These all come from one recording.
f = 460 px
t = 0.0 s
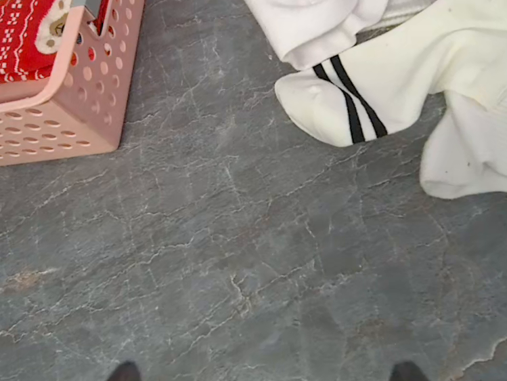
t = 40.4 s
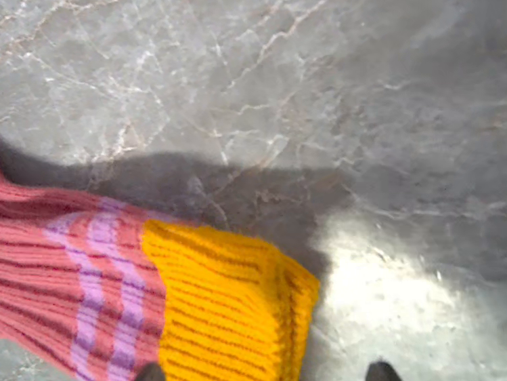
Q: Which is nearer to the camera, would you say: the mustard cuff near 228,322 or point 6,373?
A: The nearer one is the mustard cuff near 228,322.
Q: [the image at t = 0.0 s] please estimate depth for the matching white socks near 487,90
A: I'd estimate 9.9 in.
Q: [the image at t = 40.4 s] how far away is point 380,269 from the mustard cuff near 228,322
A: That's roughly 1.7 in.
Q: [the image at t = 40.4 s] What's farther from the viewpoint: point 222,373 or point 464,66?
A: That would be point 222,373.
